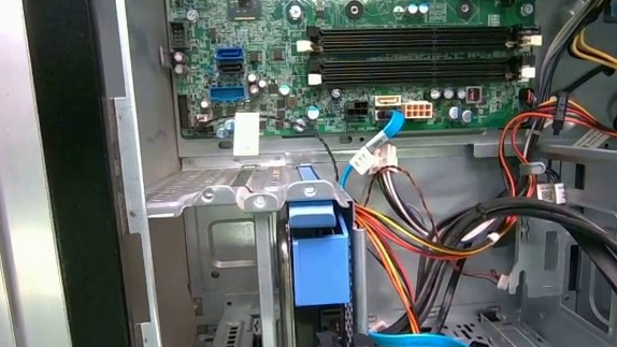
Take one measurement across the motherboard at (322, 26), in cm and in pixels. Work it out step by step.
Real size ≈ 24.4 cm
Opposite edges: (170, 32), (533, 20)
Size in the image = √((533 − 170)² + (32 − 20)²) = 363 px
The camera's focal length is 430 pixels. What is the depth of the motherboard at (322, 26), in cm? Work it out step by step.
Depth = focal length × real size / size in the image = 430 × 24.4 / 363 = 28.9 cm
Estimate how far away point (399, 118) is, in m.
0.248
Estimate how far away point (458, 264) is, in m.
0.324
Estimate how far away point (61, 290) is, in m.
0.134
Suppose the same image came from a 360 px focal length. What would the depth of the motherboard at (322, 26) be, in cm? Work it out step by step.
Depth = focal length × real size / size in the image = 360 × 24.4 / 363 = 24.2 cm
